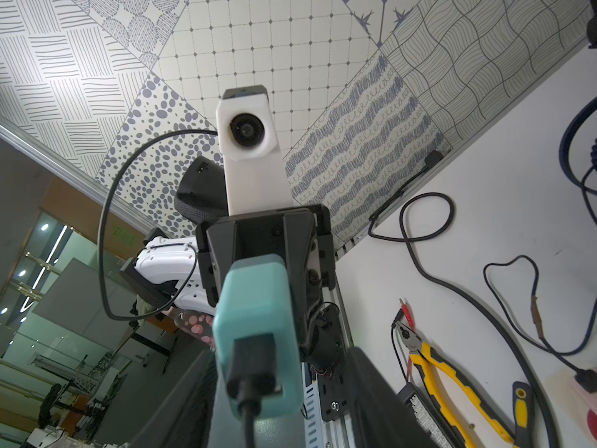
Guess how far the spot at pixel x=252, y=122 is from the lens. Answer in centimetres. Number only.

17.3

distance camera the spot at pixel x=562, y=313
Answer in centimetres. Number only.

31.6

As seen in the photo, which lies farther from the camera: the spot at pixel x=359, y=427 or the spot at pixel x=507, y=14?

spot at pixel x=507, y=14

Estimate the real-world distance between the spot at pixel x=562, y=313 and the spot at pixel x=392, y=342. Answer in centimetres. Number only.

20.9

Depth to the spot at pixel x=122, y=94, please. Answer in centimetres. Number only.

56.9

